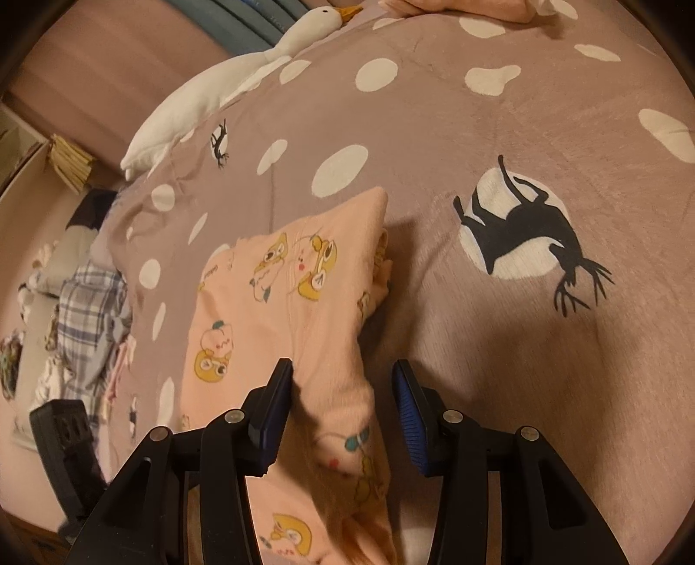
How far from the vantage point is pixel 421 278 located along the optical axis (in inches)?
5.33

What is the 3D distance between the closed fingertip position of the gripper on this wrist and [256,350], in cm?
6.0

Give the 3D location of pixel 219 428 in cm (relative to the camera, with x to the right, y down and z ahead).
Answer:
(-3.9, 4.0, 6.9)

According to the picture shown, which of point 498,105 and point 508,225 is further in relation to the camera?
point 498,105

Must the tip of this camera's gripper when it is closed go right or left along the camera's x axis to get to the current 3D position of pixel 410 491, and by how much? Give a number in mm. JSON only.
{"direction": "right", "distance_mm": 27}

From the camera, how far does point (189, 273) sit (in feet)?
1.170

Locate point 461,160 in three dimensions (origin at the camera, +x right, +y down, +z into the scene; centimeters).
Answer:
(7.6, -9.1, 14.8)

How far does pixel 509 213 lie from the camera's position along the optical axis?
11.6cm

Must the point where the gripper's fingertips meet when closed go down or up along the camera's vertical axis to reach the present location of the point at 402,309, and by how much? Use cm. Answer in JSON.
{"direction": "up", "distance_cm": 3.1}

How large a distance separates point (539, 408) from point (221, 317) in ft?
0.687

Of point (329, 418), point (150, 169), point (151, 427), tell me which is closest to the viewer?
point (329, 418)

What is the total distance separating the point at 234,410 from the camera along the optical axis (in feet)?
0.257

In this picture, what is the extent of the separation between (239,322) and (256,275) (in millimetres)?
35

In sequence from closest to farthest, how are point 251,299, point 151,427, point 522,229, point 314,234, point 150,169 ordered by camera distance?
point 522,229, point 314,234, point 251,299, point 151,427, point 150,169

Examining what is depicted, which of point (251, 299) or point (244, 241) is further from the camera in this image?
point (244, 241)

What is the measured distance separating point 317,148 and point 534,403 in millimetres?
313

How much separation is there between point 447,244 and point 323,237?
65 mm

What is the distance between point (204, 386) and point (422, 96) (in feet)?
1.084

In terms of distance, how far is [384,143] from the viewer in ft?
0.688

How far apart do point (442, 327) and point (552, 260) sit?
64 mm

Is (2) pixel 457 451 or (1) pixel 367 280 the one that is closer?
(2) pixel 457 451

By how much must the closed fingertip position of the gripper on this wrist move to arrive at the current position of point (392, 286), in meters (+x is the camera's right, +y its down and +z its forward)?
(0.024, -0.043, 0.015)

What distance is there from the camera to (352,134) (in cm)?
24.8

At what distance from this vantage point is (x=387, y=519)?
85 mm

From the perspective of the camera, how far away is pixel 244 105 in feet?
1.232

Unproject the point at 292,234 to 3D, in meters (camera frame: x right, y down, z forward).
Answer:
(-0.034, -0.040, 0.160)

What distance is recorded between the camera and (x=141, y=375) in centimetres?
34.7
